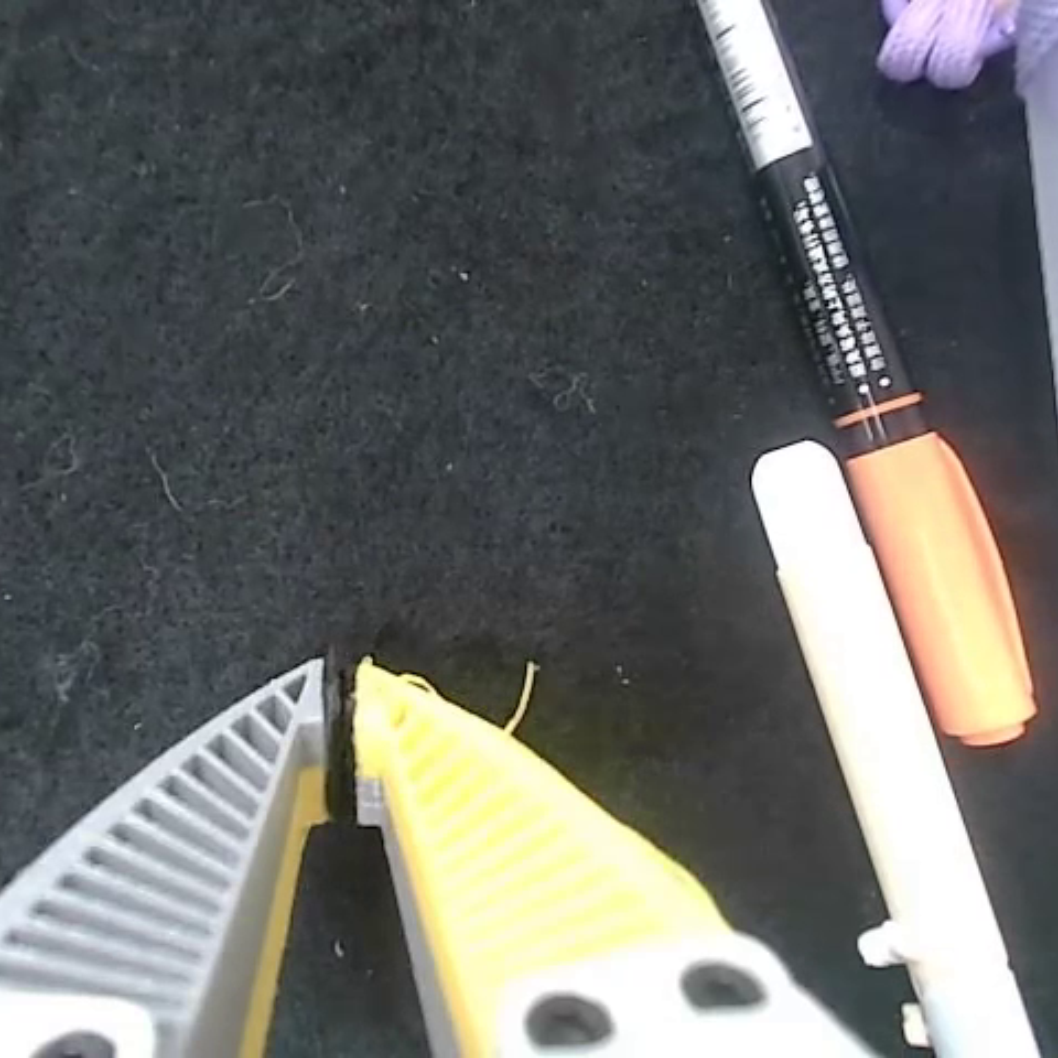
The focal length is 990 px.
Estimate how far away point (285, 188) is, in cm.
14.5
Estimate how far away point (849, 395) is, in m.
0.140
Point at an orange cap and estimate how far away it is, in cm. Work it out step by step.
Position in the image: (926, 527)
Edge pixels: (897, 444), (1003, 740)
Apparent span = √((1003 − 897)² + (740 − 444)²) = 314 px
Real span ≈ 4.2 cm
Distance = focal length × real span / apparent span = 990 × 4.2 / 314 = 13.2 cm
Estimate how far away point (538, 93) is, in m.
0.149
